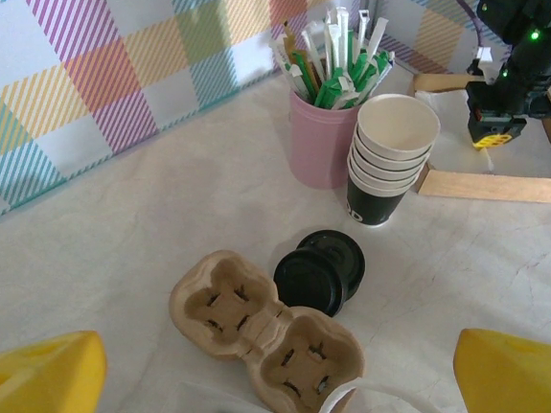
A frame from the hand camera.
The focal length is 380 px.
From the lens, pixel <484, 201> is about 22 inches away.
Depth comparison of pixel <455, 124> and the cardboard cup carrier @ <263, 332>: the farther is pixel <455, 124>.
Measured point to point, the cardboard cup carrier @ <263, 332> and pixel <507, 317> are 12 inches apart.
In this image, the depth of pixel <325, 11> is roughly 29 inches.
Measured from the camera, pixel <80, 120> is 22 inches away.
